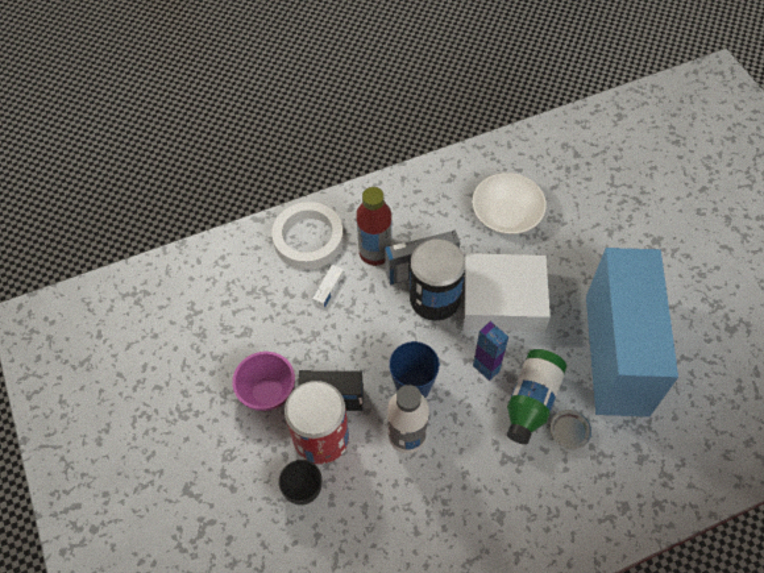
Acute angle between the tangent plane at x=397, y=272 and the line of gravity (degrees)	0
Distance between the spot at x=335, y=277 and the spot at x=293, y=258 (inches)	2.7
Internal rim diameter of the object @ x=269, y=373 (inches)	3.0
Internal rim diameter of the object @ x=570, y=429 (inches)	2.0
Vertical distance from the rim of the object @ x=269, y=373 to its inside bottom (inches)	1.5
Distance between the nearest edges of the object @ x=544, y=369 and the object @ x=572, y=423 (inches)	0.4
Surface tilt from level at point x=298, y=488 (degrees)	1
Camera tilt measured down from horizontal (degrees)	61
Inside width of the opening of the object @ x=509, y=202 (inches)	4.2
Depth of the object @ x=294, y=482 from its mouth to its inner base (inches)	1.5
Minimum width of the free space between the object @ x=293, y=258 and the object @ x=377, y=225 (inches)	1.0
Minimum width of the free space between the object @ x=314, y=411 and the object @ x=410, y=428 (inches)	2.0
